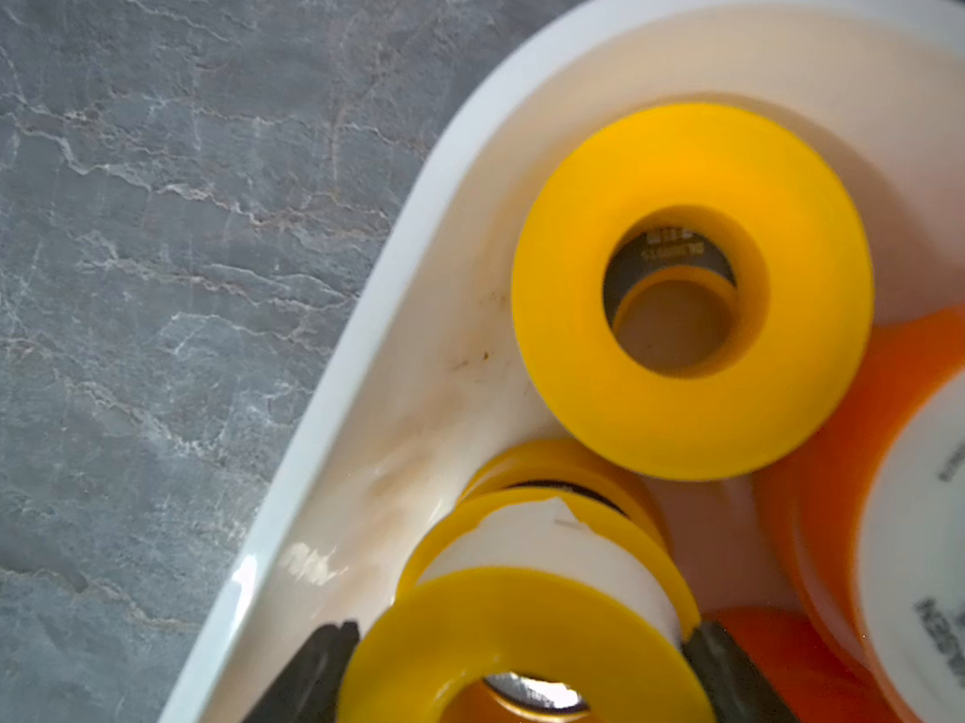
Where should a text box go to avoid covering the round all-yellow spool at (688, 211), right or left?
left
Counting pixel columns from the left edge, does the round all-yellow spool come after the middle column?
yes
